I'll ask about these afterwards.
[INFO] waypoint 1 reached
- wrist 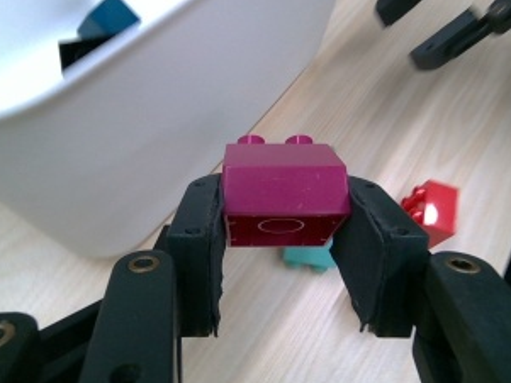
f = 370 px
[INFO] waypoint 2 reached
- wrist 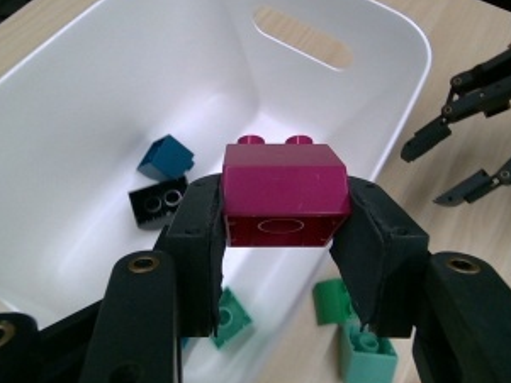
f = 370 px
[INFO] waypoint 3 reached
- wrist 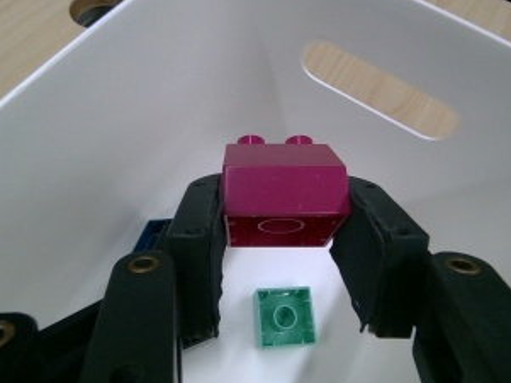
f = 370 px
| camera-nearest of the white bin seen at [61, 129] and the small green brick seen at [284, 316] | white bin |
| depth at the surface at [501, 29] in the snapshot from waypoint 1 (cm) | 20.9 |
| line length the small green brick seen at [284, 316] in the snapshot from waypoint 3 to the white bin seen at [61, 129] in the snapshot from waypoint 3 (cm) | 15.1 |
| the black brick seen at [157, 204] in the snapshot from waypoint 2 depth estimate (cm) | 28.9 |
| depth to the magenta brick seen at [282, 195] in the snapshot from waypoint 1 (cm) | 9.3 |
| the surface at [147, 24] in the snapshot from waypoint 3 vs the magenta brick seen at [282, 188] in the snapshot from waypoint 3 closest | magenta brick seen at [282, 188] in the snapshot from waypoint 3 |
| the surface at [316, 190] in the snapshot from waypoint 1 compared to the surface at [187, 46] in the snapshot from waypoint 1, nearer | surface at [316, 190] in the snapshot from waypoint 1 |
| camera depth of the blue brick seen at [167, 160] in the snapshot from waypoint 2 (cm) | 30.1 |
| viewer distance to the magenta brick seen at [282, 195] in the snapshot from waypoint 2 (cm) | 9.4 |
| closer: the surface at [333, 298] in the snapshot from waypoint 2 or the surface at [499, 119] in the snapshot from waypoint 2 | surface at [333, 298] in the snapshot from waypoint 2 |
